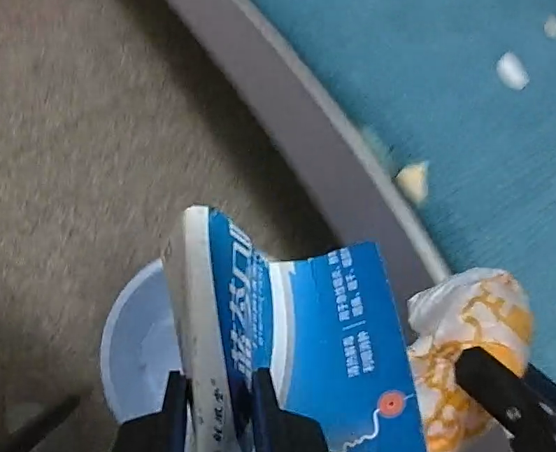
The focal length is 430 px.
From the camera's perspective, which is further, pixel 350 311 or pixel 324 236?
pixel 324 236

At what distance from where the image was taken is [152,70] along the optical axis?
798 mm

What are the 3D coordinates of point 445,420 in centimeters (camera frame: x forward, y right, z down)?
(16.5, 7.6, 8.2)

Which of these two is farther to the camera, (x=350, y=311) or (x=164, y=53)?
(x=164, y=53)

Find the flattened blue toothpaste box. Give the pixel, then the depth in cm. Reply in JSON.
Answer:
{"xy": [302, 353], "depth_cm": 13.8}

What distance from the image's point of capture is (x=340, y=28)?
383mm

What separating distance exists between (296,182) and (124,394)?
1.639 ft

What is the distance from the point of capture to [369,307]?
14.3cm

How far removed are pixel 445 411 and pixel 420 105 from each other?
0.946 ft

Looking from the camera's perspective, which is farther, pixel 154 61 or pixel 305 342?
pixel 154 61

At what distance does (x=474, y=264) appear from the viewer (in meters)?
0.348

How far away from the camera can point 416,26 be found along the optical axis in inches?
16.20

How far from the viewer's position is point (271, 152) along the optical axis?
2.641ft

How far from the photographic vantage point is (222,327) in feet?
0.395

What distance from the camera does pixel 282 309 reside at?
14.9cm

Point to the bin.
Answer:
(136, 348)

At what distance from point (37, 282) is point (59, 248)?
2.78 inches

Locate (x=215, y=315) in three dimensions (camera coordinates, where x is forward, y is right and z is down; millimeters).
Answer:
(120, -18, 25)
